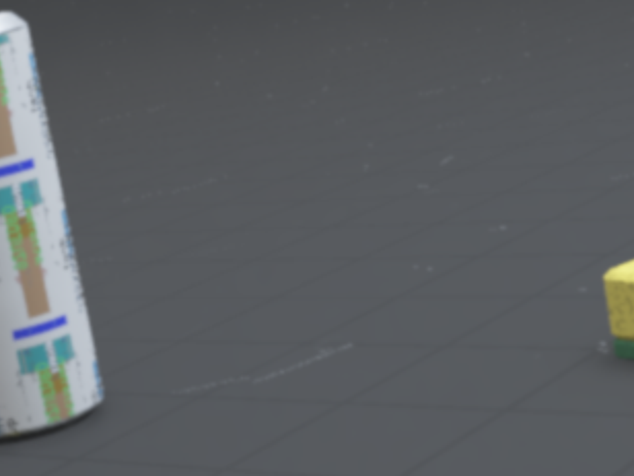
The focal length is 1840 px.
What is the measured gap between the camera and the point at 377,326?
663mm

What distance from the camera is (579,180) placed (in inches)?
34.42

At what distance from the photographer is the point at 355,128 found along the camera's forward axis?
118.5 centimetres

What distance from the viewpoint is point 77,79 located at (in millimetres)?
1916
